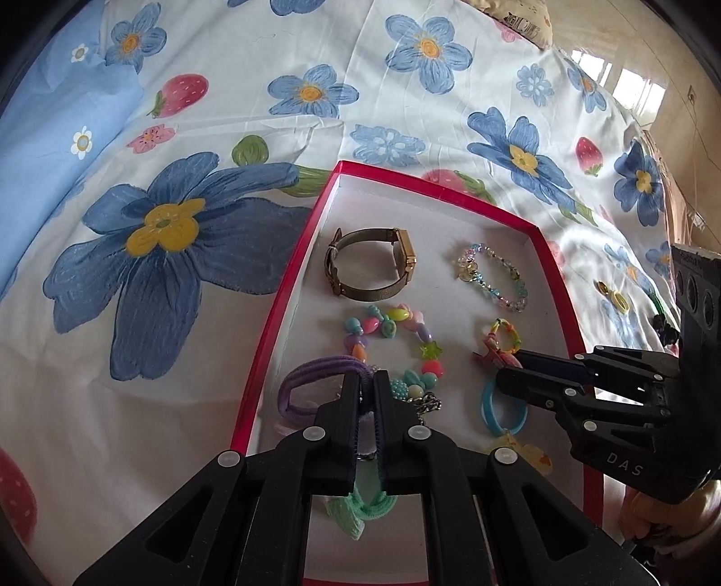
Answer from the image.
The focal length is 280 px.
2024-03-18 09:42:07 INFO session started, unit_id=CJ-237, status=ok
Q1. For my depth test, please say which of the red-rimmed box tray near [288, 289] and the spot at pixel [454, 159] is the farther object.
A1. spot at pixel [454, 159]

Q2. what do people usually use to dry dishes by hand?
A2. a dish towel

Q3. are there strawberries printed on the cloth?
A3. yes, there are red strawberries among the flowers.

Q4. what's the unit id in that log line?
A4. it's CJ-237

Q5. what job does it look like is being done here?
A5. it looks like small accessories are being picked up from or sorted in a box.

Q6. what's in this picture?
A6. a black gripper is over a shallow white box with a red rim that holds a watch, bracelets and hair ties, all on a floral cloth, with a second gripper reaching in from the right.

